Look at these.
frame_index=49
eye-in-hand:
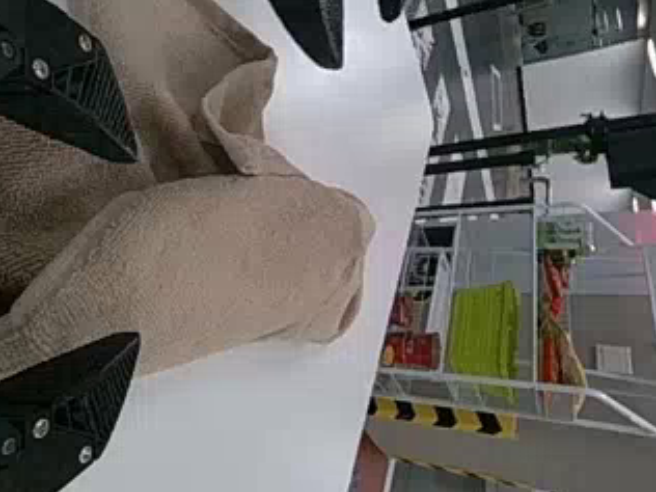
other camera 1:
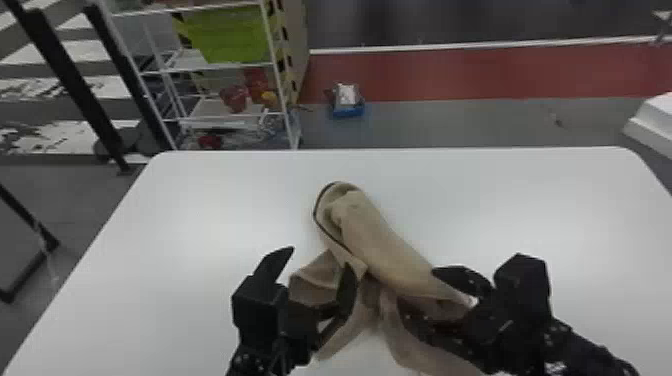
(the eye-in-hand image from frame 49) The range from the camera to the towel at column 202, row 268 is 23 cm.
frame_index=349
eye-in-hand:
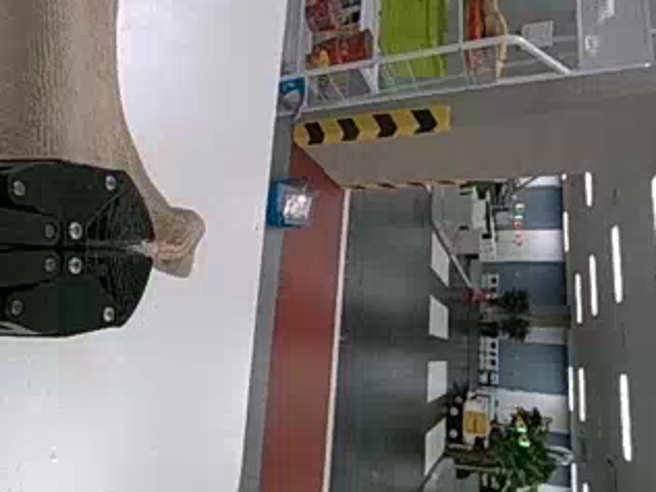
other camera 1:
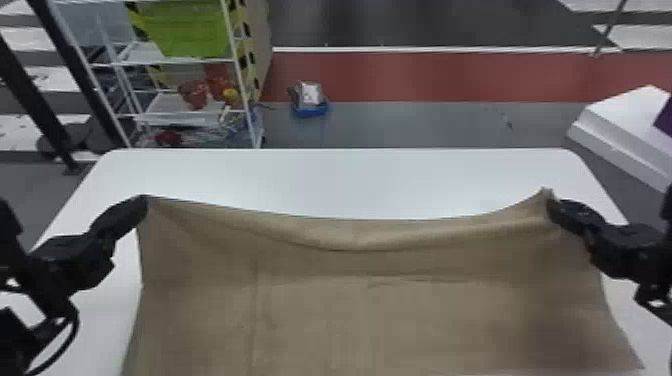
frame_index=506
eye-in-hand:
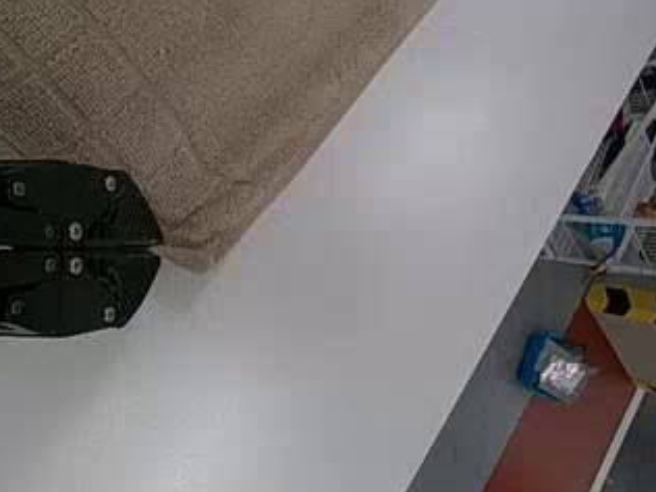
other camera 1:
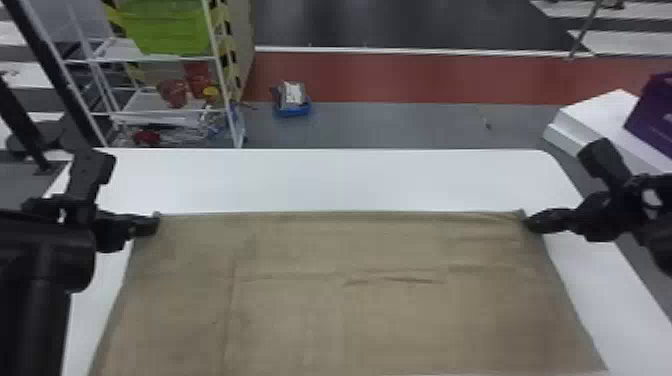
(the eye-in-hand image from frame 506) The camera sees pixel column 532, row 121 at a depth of 35 cm.
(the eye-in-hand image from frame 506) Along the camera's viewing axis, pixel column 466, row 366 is 34 cm out.
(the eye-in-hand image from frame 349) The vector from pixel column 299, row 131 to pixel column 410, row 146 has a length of 59 cm.
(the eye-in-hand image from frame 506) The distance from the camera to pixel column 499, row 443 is 182 cm.
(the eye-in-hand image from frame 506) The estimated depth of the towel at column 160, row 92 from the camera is 20 cm.
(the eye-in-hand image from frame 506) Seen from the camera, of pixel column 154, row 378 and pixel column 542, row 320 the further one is pixel column 542, row 320.
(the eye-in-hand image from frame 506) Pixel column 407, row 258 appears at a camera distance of 29 cm.
